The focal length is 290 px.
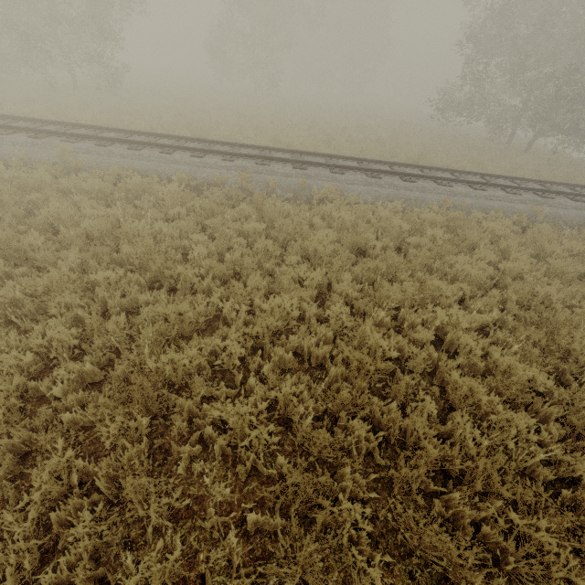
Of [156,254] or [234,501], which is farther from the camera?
[156,254]

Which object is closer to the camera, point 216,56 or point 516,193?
point 516,193

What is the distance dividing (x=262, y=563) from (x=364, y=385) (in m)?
2.27

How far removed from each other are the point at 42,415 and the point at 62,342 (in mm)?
1141

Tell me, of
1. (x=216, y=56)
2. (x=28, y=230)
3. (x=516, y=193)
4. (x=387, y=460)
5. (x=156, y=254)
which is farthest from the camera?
(x=216, y=56)

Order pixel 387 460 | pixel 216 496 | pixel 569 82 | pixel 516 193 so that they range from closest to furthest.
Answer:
pixel 216 496 < pixel 387 460 < pixel 516 193 < pixel 569 82

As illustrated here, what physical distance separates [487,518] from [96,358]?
4.95 meters

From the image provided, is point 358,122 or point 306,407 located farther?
point 358,122

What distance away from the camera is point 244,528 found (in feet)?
9.45

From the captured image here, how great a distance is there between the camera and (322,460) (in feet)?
11.4

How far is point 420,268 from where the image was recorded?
6656 millimetres

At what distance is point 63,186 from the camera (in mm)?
7938

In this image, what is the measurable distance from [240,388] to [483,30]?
25.0 metres

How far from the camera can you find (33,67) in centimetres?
1686

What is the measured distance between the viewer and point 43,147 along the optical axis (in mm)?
9641

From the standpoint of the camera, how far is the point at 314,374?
4430 millimetres

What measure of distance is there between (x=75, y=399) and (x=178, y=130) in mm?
14458

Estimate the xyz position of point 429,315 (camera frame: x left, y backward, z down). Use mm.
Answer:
(-2462, -5270, 420)

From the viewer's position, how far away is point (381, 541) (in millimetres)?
2922

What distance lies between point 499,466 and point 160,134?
14.0 meters

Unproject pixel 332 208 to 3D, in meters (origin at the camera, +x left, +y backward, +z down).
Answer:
(-1.17, -8.59, -2.46)
